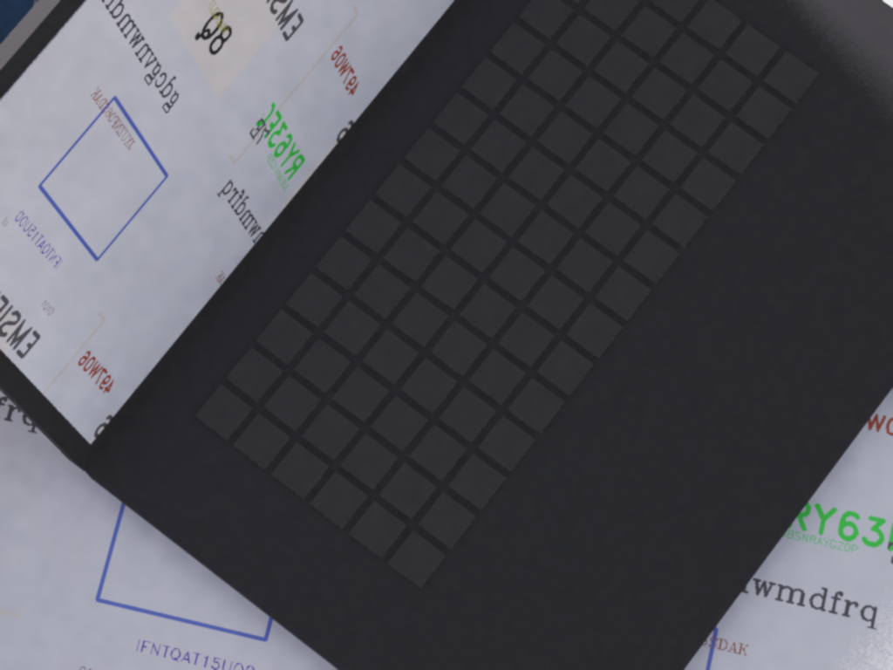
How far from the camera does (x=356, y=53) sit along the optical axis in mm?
940

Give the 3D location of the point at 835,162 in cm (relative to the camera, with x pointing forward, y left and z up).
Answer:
(97.3, -15.5, 6.9)

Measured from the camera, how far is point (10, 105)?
77.6 cm

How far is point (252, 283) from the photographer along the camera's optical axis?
961 mm

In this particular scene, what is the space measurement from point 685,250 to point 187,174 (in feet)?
0.68

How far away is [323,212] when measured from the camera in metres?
0.97

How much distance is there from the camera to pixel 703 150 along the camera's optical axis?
3.197ft

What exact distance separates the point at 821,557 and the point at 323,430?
7.88 inches

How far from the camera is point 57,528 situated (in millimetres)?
949

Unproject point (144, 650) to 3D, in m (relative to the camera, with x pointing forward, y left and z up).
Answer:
(0.937, 0.116, -0.121)

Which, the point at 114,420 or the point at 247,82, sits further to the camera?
the point at 114,420

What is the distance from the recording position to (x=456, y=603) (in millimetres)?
929

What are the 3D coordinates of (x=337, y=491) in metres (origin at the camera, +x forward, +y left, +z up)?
(0.939, 0.042, -0.060)

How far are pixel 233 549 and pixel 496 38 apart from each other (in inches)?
9.16

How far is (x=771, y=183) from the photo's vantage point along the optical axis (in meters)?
0.97

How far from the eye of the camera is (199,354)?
3.130 feet

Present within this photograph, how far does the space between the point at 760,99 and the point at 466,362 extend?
0.16m

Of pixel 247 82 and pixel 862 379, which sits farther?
pixel 862 379

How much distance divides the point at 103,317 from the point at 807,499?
0.913 ft

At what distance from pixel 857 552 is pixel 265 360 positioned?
243 millimetres
